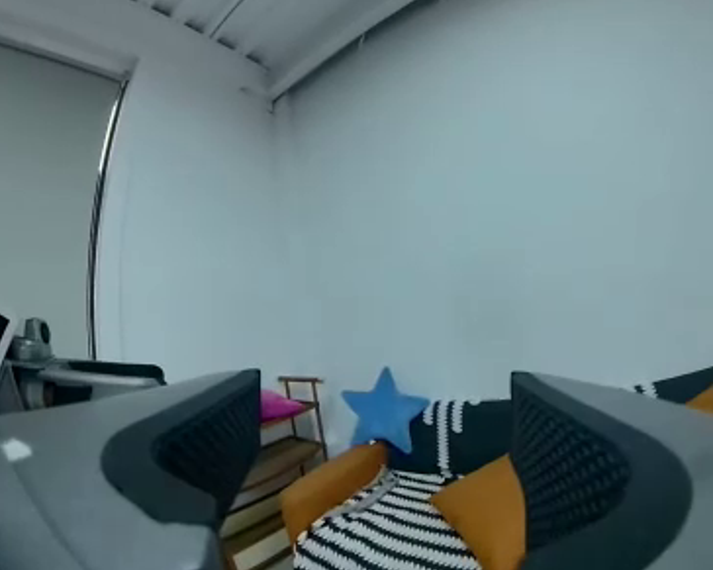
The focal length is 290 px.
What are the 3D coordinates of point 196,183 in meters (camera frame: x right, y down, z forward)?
(-0.856, -0.511, 1.417)

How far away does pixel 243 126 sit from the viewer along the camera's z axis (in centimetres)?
165.2

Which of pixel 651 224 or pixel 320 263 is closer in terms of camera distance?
pixel 651 224

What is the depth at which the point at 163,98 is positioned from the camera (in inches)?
49.62

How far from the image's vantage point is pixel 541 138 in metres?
0.920

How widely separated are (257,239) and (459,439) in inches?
56.20

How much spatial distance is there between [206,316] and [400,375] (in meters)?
0.964

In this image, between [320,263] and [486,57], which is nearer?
[486,57]

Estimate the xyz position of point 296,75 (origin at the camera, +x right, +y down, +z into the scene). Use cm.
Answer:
(-42.5, -136.0, 164.1)

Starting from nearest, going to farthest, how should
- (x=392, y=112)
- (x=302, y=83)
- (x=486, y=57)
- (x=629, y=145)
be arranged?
(x=629, y=145)
(x=486, y=57)
(x=392, y=112)
(x=302, y=83)

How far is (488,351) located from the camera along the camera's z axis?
3.599 ft

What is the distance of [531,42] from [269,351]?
6.634 ft

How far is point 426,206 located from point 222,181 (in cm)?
112.8

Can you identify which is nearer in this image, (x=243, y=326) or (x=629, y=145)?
(x=629, y=145)

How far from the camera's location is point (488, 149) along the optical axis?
41.71 inches

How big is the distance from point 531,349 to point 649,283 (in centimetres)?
47.9

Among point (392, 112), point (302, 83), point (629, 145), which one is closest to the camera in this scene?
point (629, 145)

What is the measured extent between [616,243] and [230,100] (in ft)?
7.023

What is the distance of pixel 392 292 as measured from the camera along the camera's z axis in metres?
1.361

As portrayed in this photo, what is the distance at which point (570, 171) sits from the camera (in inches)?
34.22

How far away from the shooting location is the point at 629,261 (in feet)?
2.530

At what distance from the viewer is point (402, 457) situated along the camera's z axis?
1.195 m

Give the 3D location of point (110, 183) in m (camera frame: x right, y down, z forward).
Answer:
(-1.124, -0.411, 1.091)
